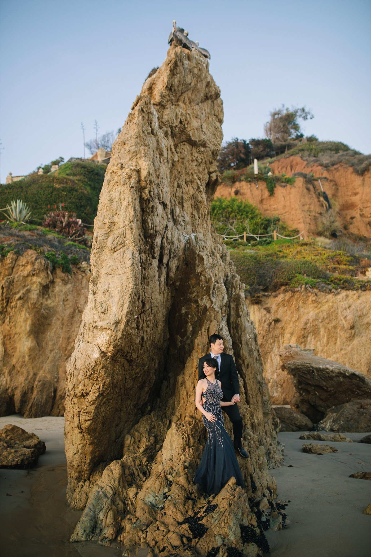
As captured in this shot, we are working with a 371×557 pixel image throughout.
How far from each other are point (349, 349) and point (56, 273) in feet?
40.7

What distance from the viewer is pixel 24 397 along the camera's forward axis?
35.9 ft

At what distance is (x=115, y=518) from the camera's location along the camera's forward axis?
4.16 m

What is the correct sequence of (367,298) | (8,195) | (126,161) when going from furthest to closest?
(8,195)
(367,298)
(126,161)

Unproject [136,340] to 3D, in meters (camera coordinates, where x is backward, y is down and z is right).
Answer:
(-4.79, 0.77, -0.60)

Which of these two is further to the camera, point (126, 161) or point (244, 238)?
point (244, 238)

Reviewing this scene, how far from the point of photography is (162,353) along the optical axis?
5.77m

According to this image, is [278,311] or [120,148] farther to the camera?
[278,311]

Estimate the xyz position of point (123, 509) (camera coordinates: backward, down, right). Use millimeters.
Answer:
(-4328, 2588, -694)

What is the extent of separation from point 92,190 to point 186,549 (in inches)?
1036

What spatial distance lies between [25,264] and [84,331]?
26.1 ft

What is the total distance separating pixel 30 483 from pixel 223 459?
10.5 feet

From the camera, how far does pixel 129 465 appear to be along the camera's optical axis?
475 centimetres

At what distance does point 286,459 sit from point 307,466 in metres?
0.57

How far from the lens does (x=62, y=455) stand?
23.4ft

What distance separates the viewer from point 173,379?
18.9 feet

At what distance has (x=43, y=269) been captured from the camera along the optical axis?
1212 centimetres

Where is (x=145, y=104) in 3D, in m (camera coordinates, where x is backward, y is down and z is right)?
(-5.86, -2.64, -0.61)

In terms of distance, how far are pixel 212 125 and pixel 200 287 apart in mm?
3610

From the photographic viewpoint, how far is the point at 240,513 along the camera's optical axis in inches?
148

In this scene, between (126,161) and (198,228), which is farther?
(198,228)

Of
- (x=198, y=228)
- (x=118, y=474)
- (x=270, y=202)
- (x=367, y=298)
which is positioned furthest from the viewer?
(x=270, y=202)

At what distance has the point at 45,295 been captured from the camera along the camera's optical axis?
39.9 ft
